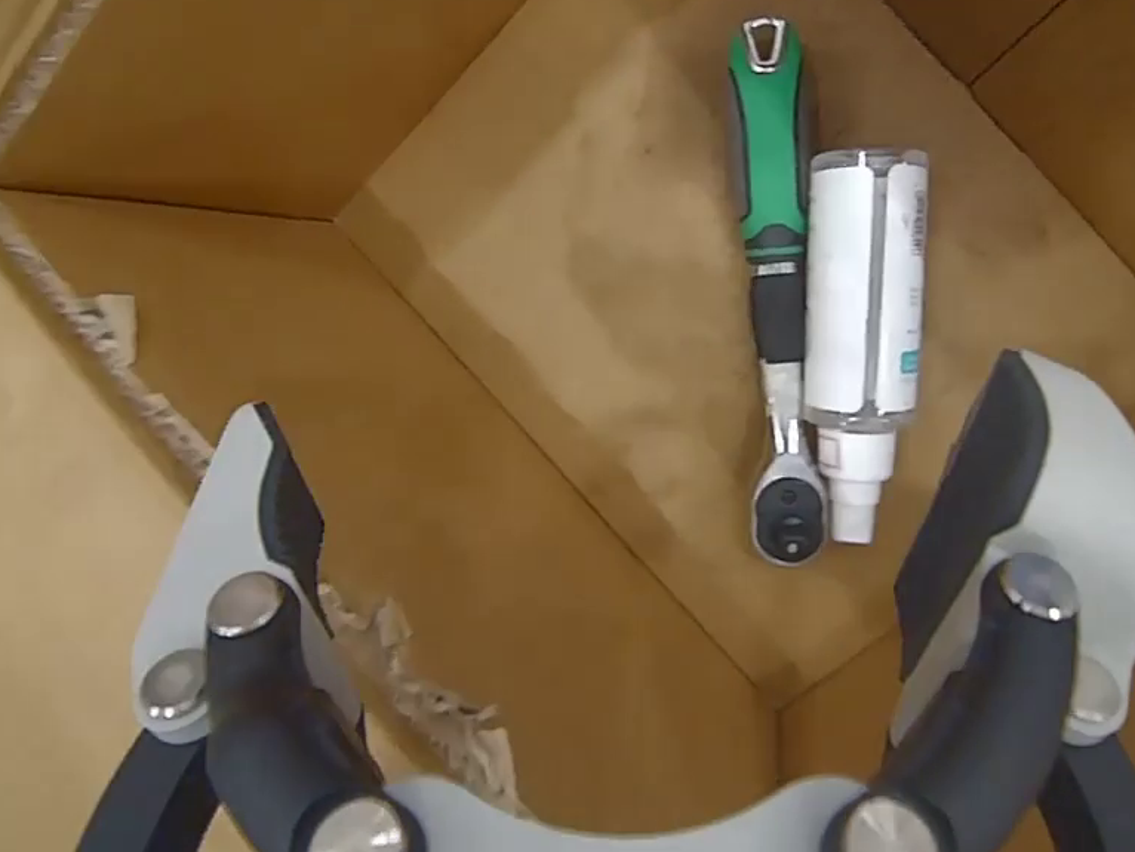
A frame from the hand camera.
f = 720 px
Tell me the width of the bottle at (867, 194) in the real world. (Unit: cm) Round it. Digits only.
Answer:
4
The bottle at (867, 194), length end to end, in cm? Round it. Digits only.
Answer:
14
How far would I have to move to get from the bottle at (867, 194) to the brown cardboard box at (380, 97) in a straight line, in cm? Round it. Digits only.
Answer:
18
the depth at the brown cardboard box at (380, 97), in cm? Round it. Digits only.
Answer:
27
